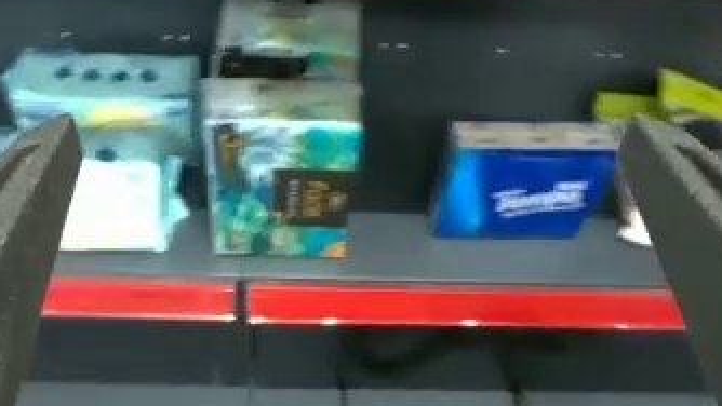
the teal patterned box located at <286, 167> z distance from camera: 63.5 centimetres
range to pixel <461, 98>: 94.4 centimetres
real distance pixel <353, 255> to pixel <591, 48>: 41.7 centimetres
